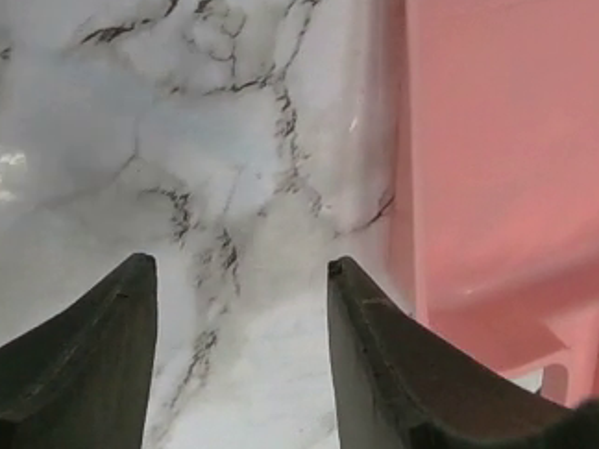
distance camera pixel (485, 379) -> 3.4 inches.
distance camera pixel (209, 60) -> 6.1 inches.
distance camera pixel (363, 84) -> 6.9 inches.
distance camera pixel (145, 8) -> 5.5 inches.
distance camera pixel (270, 396) -> 9.3 inches.
distance camera pixel (333, 45) -> 6.5 inches.
Looking at this photo, what's the depth of pixel (43, 270)? -> Depth: 6.7 inches.
Based on this photo, what's the distance between pixel (333, 45) and pixel (485, 379)? -> That's roughly 4.0 inches.
